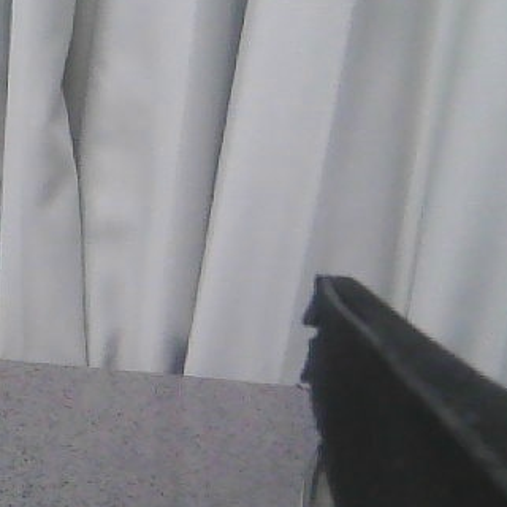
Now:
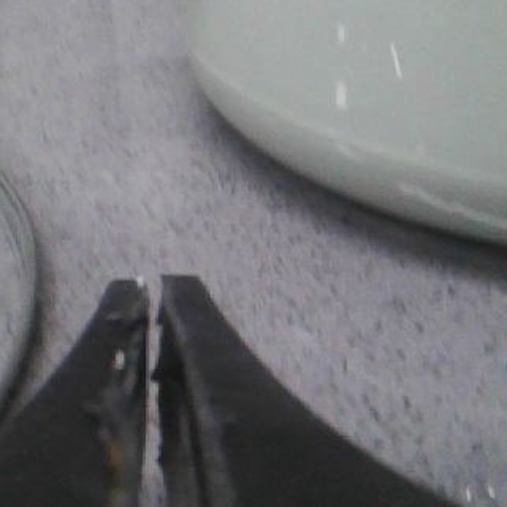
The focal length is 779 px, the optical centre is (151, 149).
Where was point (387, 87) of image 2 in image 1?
out of view
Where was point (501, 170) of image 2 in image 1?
out of view
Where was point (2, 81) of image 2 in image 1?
out of view
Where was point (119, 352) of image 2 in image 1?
on the gripper
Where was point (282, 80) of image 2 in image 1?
out of view
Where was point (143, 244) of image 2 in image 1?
out of view
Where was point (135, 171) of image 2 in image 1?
out of view
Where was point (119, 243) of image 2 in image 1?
out of view
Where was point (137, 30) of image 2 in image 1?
out of view
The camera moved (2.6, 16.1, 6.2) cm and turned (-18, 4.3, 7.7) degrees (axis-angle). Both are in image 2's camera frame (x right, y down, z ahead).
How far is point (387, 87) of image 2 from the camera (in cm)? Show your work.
In image 1: out of view, so can't triangulate
Depth by eye ~ 20.2 cm
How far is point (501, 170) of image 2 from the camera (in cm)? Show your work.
In image 1: out of view, so can't triangulate
Depth by eye ~ 19.7 cm
